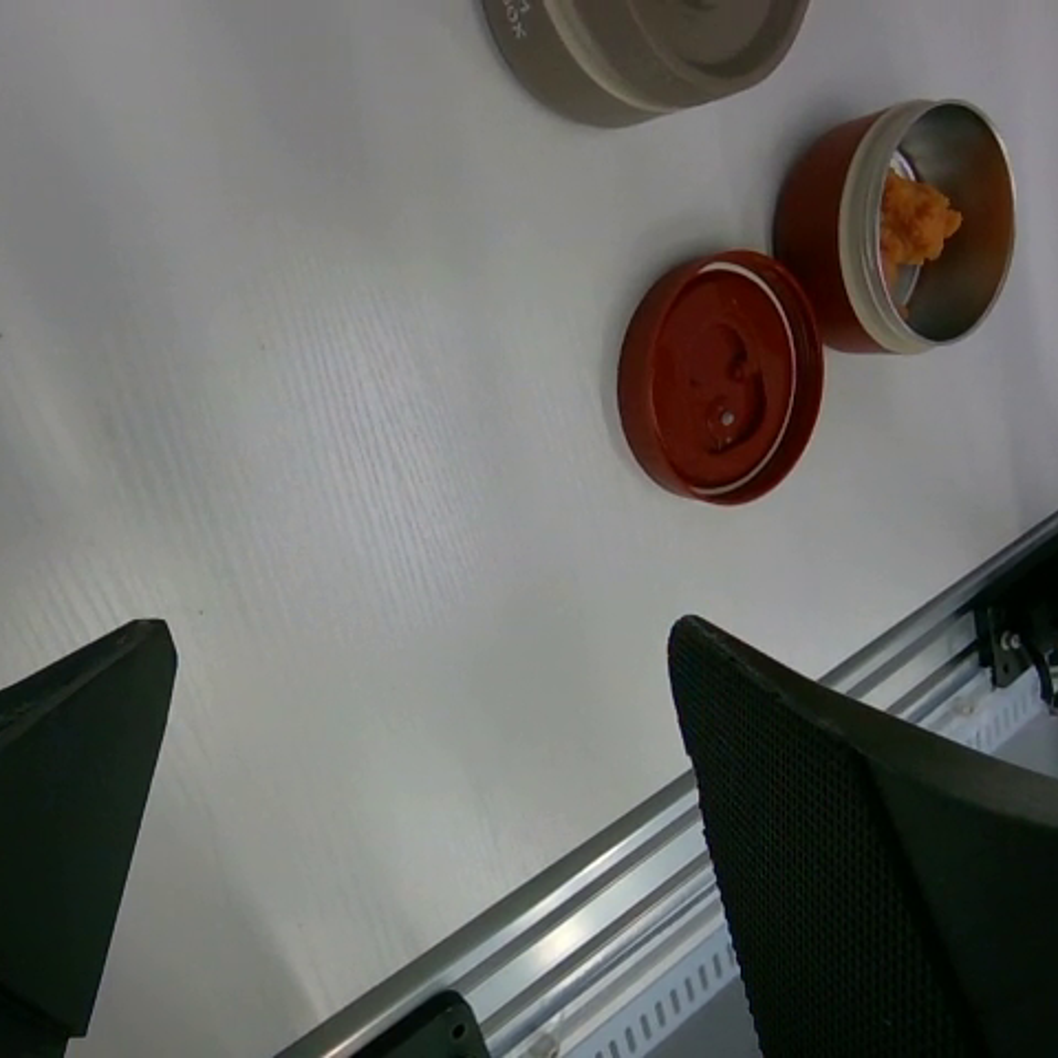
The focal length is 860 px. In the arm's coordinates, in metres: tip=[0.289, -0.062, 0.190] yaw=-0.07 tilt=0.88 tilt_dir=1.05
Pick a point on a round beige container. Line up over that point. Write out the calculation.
Round beige container: at (609, 65)
Going straight down, the gripper lands at: (189, 538)
Error right in the picture ≈ 0.149 m
Error up in the picture ≈ 0.173 m
Picture right, in the arm's axes = (cos(yaw), sin(yaw)) = (cos(-0.07), sin(-0.07)) = (0.998, -0.070)
Picture up, in the arm's axes = (-sin(yaw), cos(yaw)) = (0.070, 0.998)
Move = error right * picture right + error up * picture up = 0.149 * (0.998, -0.070) + 0.173 * (0.070, 0.998) = (0.161, 0.162) m
Target = tip + move = (0.289, -0.062) + (0.161, 0.162) = (0.450, 0.100) m
Distance to move = sqrt(0.161^2 + 0.162^2) = 0.228 m
Lined up before the move (within 0.02 m)? 0.228 >= 0.02, so no
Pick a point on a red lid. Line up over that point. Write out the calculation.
Red lid: at (721, 351)
Going straight down, the gripper lands at: (189, 538)
Error right in the picture ≈ 0.251 m
Error up in the picture ≈ 0.077 m
Picture right, in the arm's axes = (cos(yaw), sin(yaw)) = (cos(-0.07), sin(-0.07)) = (0.998, -0.070)
Picture up, in the arm's axes = (-sin(yaw), cos(yaw)) = (0.070, 0.998)
Move = error right * picture right + error up * picture up = 0.251 * (0.998, -0.070) + 0.077 * (0.070, 0.998) = (0.256, 0.059) m
Target = tip + move = (0.289, -0.062) + (0.256, 0.059) = (0.545, -0.003) m
Distance to move = sqrt(0.256^2 + 0.059^2) = 0.263 m
Lined up before the move (within 0.02 m)? 0.263 >= 0.02, so no
